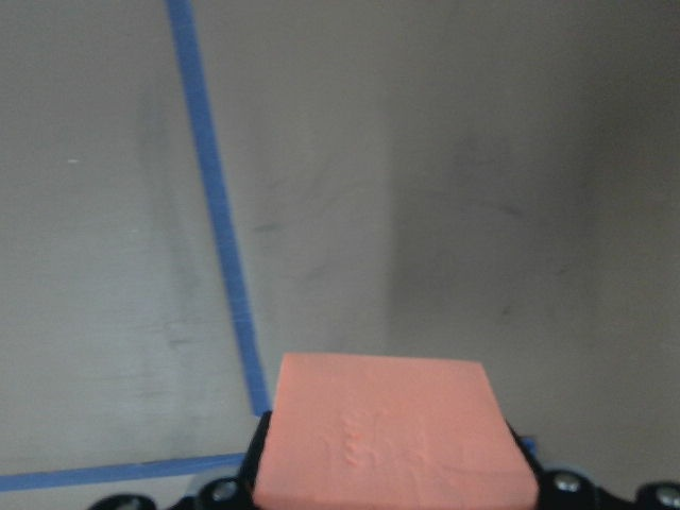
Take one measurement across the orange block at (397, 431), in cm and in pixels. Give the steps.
Actual size ~ 5.9 cm
Edge pixels: (269, 431), (509, 431)
Apparent size = 509 - 269 = 240 px
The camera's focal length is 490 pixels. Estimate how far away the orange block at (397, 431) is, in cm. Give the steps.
Distance = focal length * actual size / apparent size = 490 * 5.9 / 240 = 12.0 cm
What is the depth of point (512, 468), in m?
0.111
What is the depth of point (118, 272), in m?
0.231
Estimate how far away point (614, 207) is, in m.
0.220
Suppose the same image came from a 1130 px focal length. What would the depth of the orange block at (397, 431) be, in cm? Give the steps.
Distance = focal length * actual size / apparent size = 1130 * 5.9 / 240 = 27.8 cm
